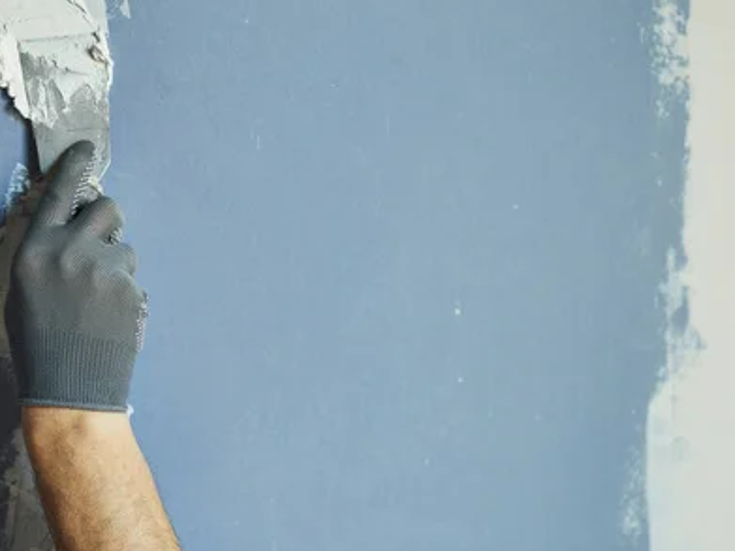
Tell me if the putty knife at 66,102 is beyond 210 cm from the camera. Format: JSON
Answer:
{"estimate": false}
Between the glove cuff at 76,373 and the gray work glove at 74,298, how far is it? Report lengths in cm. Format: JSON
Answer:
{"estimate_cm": 5.5}
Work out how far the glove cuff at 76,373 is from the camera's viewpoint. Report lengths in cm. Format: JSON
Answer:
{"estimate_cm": 111.8}
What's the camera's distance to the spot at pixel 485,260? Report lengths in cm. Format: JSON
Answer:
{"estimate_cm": 122.8}
